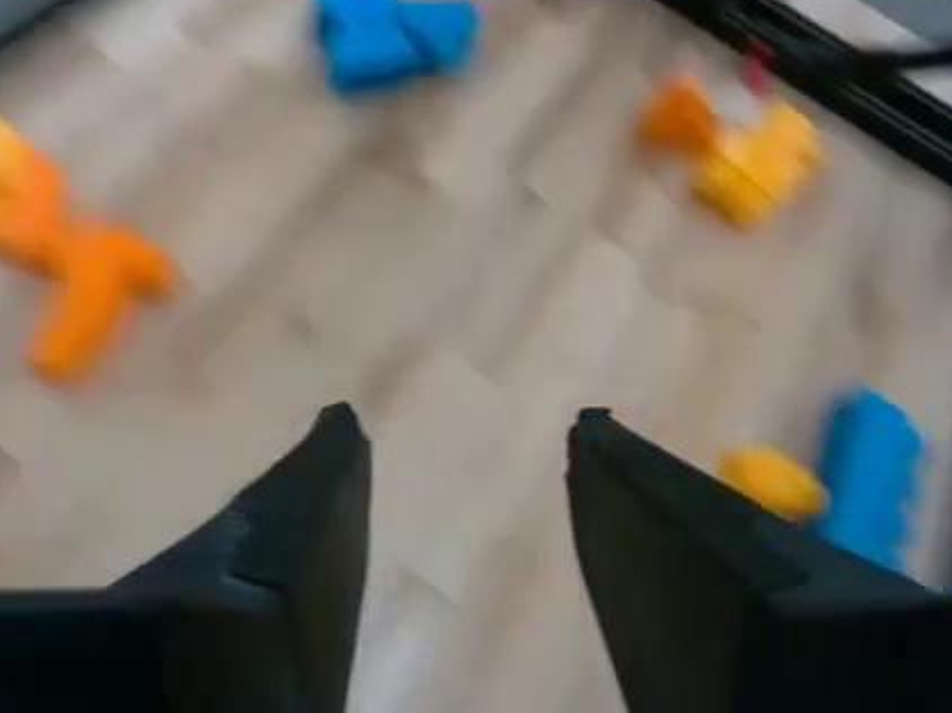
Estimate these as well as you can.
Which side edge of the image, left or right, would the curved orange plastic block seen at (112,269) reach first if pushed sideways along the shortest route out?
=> left
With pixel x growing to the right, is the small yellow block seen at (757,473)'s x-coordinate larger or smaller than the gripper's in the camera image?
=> larger
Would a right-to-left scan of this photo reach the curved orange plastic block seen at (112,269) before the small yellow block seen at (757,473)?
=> no
